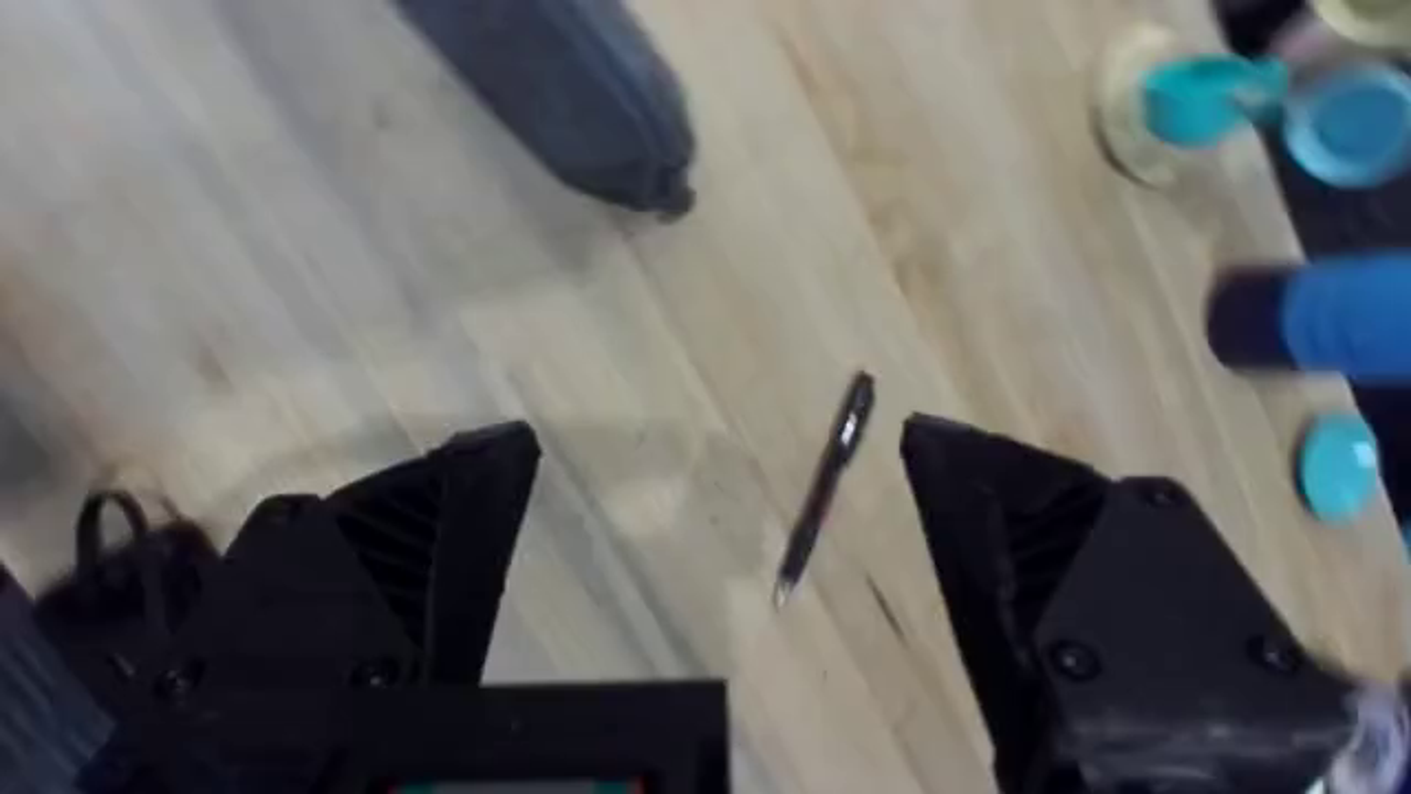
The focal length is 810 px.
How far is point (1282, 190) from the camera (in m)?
0.592
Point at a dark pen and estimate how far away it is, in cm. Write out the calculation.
Pixel: (854, 409)
Endpoints: (779, 608), (868, 375)
Apparent span = √((868 - 779)² + (608 - 375)²) = 249 px
True span ≈ 14.6 cm
Distance = focal length × true span / apparent span = 810 × 14.6 / 249 = 47.5 cm
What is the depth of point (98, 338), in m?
0.355
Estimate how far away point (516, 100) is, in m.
0.378
